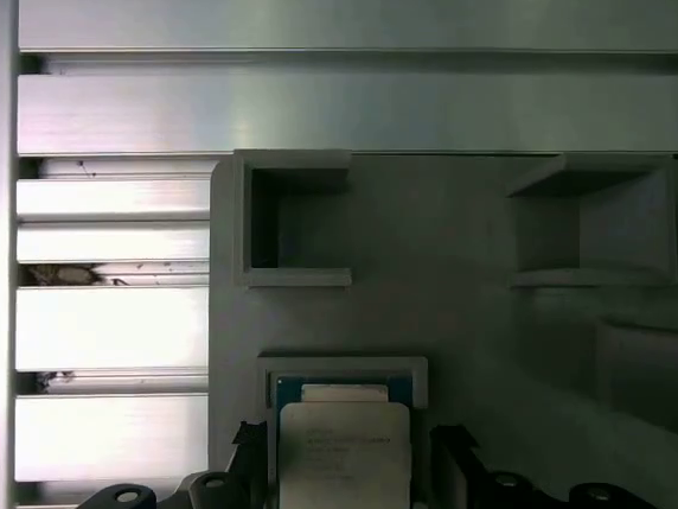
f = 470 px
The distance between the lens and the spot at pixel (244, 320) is 17 cm.
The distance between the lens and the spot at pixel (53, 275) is 17 cm.
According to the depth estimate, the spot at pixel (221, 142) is 17 cm from the camera.
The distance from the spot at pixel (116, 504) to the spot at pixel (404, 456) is 9 cm.
